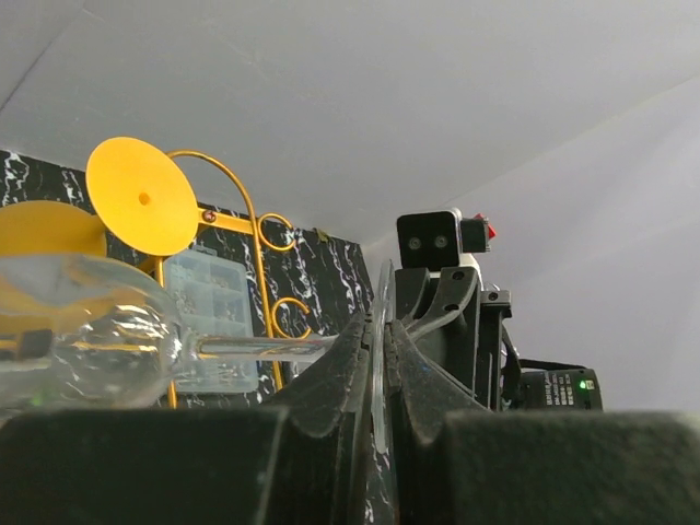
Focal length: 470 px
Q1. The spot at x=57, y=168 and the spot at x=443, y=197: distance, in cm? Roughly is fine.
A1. The distance is about 73 centimeters.

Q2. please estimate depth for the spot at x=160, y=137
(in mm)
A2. It's 653 millimeters away.

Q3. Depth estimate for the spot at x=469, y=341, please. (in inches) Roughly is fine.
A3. It's roughly 10 inches from the lens.

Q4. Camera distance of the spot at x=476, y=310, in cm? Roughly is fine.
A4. About 25 centimeters.

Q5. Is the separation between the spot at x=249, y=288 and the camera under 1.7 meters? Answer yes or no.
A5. yes

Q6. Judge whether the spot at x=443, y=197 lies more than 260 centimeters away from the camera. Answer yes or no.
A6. no

